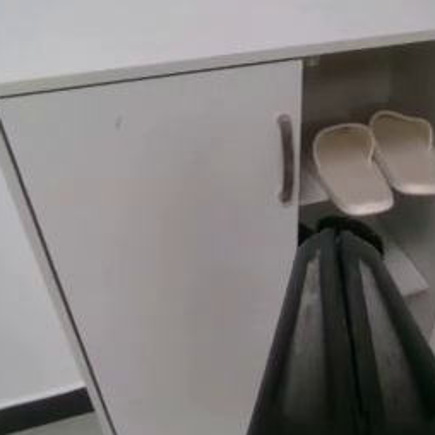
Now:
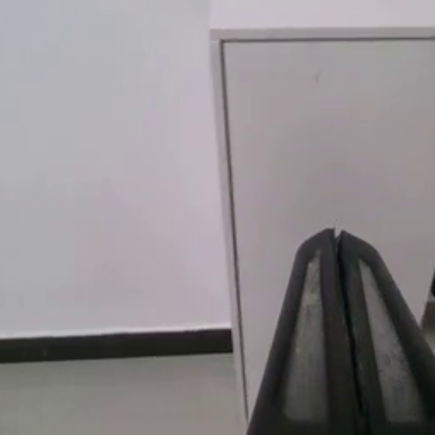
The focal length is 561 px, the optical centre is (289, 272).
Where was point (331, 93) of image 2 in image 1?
[136, 137]
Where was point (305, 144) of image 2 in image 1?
[121, 195]
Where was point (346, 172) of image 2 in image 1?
[175, 215]
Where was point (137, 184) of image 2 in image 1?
out of view
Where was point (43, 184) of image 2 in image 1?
out of view
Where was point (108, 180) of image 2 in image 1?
out of view
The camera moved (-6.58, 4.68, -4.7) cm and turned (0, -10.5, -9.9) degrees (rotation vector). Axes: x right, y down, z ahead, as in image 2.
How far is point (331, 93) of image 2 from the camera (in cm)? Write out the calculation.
Same point in image 1: (136, 137)
Lens distortion: small
With the camera's turn undone = (136, 137) rotated by (0, 10.5, 9.9) degrees = (266, 126)
Parallax in x = 266 - 331 = -65 px
Pixels from centre = 266 - 289 = -23 px
Depth = (focal length · move right - pixels from centre · move ahead) / parallax = (561 · (-6.58) - (-23) · (-4.7)) / (-65) = (-3691.38 - 108.1) / (-65) = -3799.48 / (-65) = 58.5 cm
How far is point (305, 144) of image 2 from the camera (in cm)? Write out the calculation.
Same point in image 1: (121, 195)
Lens distortion: small
With the camera's turn undone = (121, 195) rotated by (0, 10.5, 9.9) degrees = (243, 180)
Parallax in x = 243 - 305 = -62 px
Pixels from centre = 243 - 289 = -46 px
Depth = (focal length · move right - pixels from centre · move ahead) / parallax = (561 · (-6.58) - (-46) · (-4.7)) / (-62) = (-3691.38 - 216.2) / (-62) = -3907.58 / (-62) = 63.0 cm
